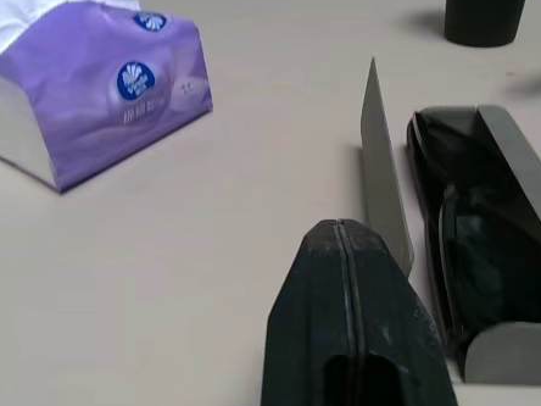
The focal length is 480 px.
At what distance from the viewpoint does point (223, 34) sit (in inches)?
18.66

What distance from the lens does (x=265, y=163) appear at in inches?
10.82

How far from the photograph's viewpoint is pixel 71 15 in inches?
10.56

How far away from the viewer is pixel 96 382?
0.557 ft

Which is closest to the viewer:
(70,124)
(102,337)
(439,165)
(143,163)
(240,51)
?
(102,337)

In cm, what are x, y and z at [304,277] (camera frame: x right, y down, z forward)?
(0.7, 1.4, 9.3)

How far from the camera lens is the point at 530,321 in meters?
0.145

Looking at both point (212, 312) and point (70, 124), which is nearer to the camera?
point (212, 312)

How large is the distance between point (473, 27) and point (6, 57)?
342 millimetres

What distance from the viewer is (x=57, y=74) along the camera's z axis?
24.6cm

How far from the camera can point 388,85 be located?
346mm

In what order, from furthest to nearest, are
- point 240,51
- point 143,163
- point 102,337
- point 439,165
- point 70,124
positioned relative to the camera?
point 240,51, point 143,163, point 70,124, point 439,165, point 102,337

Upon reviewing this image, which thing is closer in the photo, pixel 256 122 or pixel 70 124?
pixel 70 124

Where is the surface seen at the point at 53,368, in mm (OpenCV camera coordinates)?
(-78, 59, 176)

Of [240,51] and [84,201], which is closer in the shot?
[84,201]

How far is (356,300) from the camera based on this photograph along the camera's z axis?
0.085m

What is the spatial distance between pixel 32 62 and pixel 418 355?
244 millimetres

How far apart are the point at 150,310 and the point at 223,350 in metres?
0.038

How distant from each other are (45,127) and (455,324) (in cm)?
20.9

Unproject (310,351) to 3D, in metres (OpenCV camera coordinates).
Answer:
(0.006, 0.024, 0.076)

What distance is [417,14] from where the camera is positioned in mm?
480

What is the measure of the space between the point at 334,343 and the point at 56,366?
0.137m

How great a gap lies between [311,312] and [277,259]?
0.128 metres
